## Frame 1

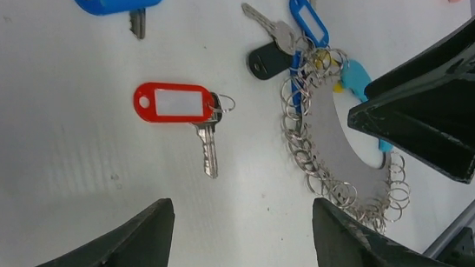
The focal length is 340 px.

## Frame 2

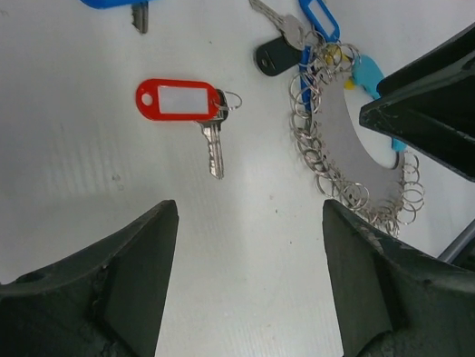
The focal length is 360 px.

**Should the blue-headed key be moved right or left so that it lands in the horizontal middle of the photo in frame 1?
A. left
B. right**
A. left

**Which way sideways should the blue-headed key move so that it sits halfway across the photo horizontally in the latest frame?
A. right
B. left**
B. left

